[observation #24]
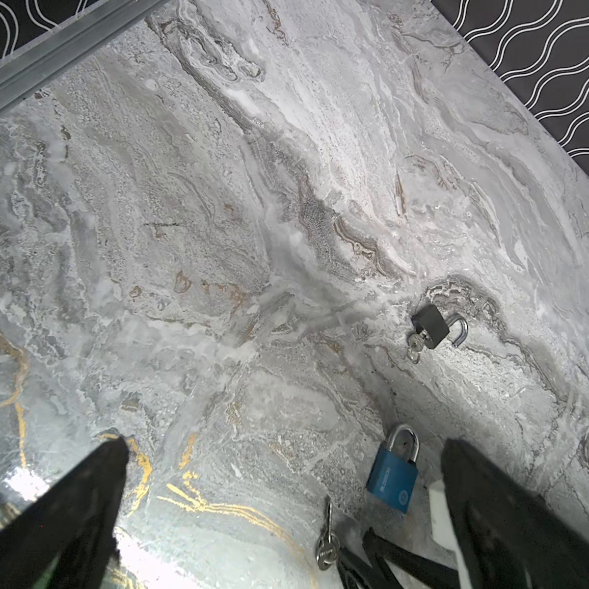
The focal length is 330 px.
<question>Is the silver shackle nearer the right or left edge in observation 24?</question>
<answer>right</answer>
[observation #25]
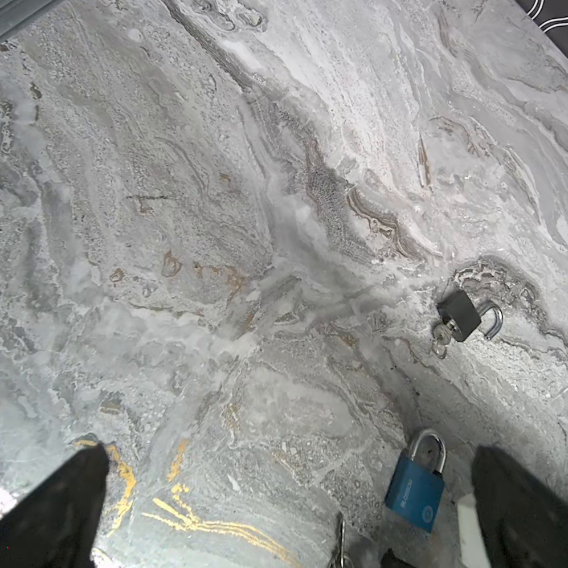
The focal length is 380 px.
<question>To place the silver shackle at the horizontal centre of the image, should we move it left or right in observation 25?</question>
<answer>left</answer>
